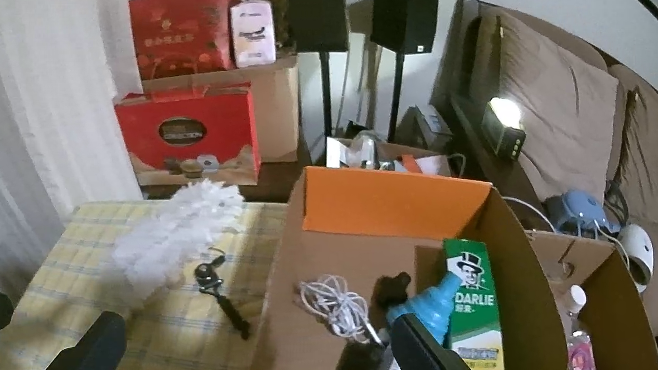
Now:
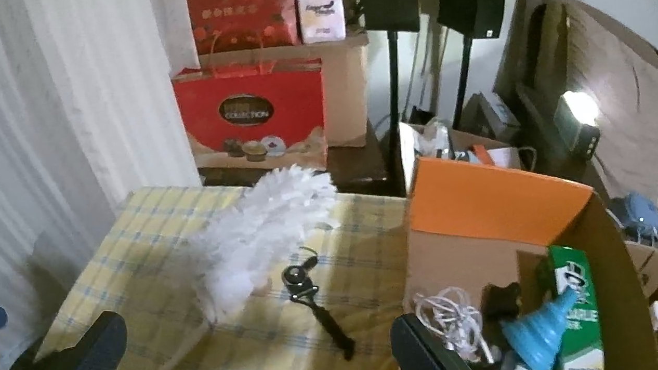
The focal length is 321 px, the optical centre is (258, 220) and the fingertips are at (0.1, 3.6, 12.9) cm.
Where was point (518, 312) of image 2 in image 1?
[407, 298]
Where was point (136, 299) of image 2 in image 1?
[78, 295]
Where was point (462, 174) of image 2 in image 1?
[353, 179]
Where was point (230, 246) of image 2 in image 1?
[146, 247]
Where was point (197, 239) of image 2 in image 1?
[122, 242]
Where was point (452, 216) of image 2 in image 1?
[346, 217]
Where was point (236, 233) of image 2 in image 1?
[152, 236]
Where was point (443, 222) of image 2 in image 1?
[335, 222]
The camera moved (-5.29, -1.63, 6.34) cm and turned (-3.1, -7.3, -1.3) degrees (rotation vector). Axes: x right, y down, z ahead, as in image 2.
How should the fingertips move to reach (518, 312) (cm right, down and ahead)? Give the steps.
Same point in image 1: (407, 298)
Lens distortion: too large to triangulate
Estimated depth: about 21.0 cm
Right of the camera: about 23.6 cm
Down from the camera: about 8.3 cm
Offset = (right, down, depth) - fingertips = (23.6, 8.3, 21.0) - (0.1, 3.6, 12.9) = (23.5, 4.7, 8.1) cm
Between the fingers? no
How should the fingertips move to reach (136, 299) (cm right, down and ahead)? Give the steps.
Same point in image 1: (78, 295)
Lens distortion: too large to triangulate
Estimated depth: about 32.4 cm
Right of the camera: about -13.2 cm
Down from the camera: about 8.5 cm
Offset = (right, down, depth) - fingertips = (-13.2, 8.5, 32.4) - (0.1, 3.6, 12.9) = (-13.3, 4.9, 19.5) cm
Between the fingers? no
